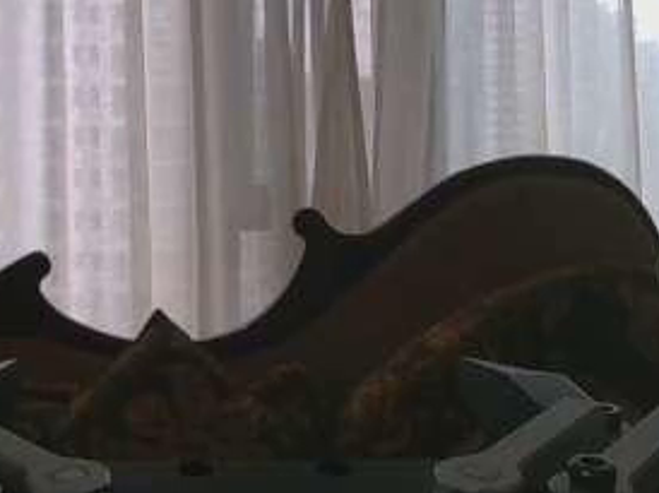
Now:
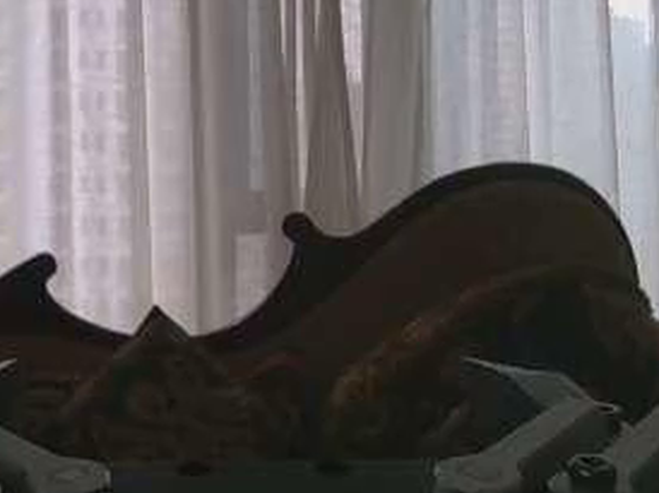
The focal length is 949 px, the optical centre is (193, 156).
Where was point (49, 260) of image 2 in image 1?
[43, 259]
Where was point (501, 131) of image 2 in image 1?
[517, 125]
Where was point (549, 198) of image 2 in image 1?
[576, 194]
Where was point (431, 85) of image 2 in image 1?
[445, 75]
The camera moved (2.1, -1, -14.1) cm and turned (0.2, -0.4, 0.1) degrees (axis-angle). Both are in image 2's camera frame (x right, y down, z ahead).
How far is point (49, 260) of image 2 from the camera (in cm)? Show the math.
In image 1: (43, 259)
Lens distortion: small
Corrected for the turn = (43, 259) rotated by (-0.2, 0.4, -0.1) degrees = (50, 262)
Shift in y = 262 − 260 = 2 px, too small to triangulate
Depth ≈ 199.4 cm
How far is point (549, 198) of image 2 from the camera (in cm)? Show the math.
In image 1: (576, 194)
Lens distortion: small
Corrected for the turn = (576, 194) rotated by (-0.2, 0.4, -0.1) degrees = (584, 197)
Shift in x = 584 − 549 = 35 px
Pixels from centre = 584 − 193 = 391 px
Depth = (focal length × move right − pixels from centre × move ahead) ÷ shift = (949 × 2.1 − 391 × (-14.1)) ÷ 35 = (1992.9 − (-5513.1)) ÷ 35 = 7506 ÷ 35 = 214.5 cm
